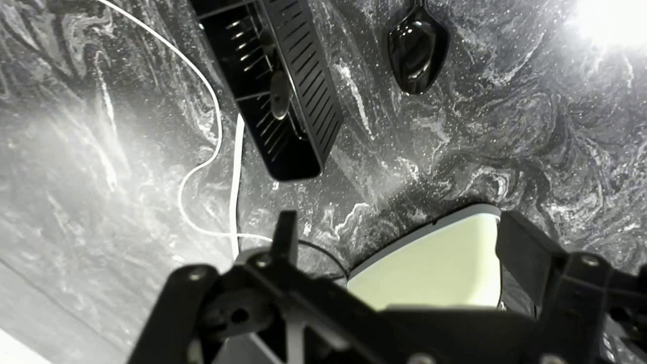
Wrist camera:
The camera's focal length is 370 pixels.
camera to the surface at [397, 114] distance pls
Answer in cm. The camera is 42.3 centimetres from the surface at [397, 114].
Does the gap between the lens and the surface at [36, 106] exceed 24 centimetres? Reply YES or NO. YES.
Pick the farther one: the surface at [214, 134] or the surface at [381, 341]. The more distant is the surface at [214, 134].
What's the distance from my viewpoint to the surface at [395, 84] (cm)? Its depth is about 40.4 centimetres.
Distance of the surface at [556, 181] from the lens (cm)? The surface at [556, 181] sits about 41.9 centimetres away.
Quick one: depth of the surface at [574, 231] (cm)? The depth is 45.0 centimetres.
